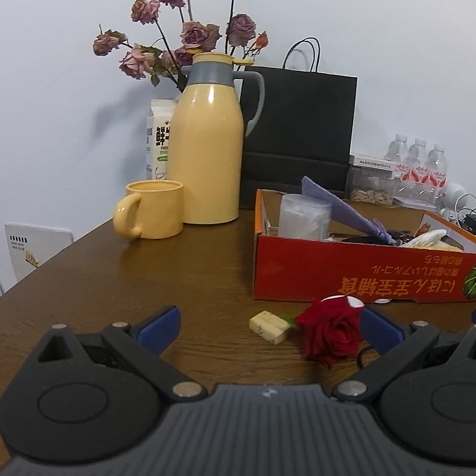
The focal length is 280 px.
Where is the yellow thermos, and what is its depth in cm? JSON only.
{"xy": [209, 141], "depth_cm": 44.1}
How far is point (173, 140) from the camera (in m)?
0.446
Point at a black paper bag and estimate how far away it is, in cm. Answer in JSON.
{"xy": [299, 126], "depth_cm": 57.3}
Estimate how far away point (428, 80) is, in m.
0.611
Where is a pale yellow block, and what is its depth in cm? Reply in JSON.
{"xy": [269, 326], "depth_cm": 22.3}
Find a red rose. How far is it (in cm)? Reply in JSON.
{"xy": [329, 335], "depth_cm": 18.7}
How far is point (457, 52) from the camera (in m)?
0.569
